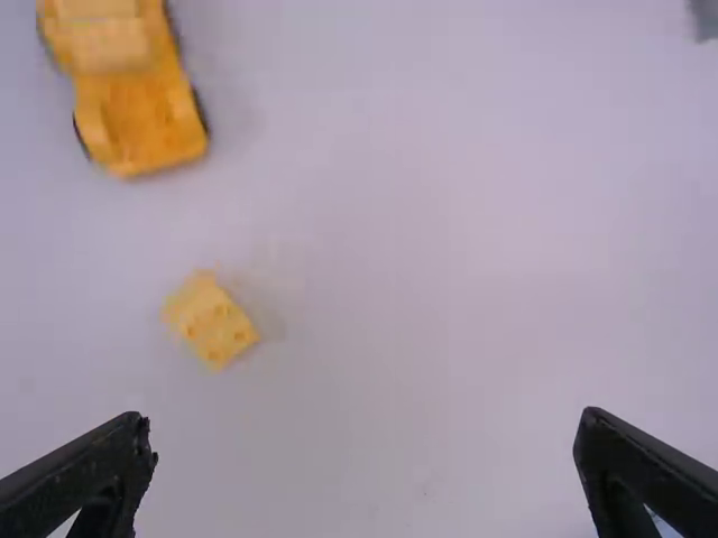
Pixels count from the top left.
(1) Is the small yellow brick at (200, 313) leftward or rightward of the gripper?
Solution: Easy: left.
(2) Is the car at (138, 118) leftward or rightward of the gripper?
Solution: Easy: left.
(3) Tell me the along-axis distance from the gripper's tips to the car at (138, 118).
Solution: The car at (138, 118) is 15.8 cm ahead.
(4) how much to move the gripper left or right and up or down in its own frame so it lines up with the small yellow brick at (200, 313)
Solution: It's 8.3 cm left and 4.3 cm down.
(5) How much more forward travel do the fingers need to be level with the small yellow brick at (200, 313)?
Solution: 12.2 cm along the approach axis.
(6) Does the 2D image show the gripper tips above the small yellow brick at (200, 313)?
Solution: No.
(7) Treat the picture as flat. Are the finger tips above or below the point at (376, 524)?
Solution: In the picture, the finger tips are above the point at (376, 524).
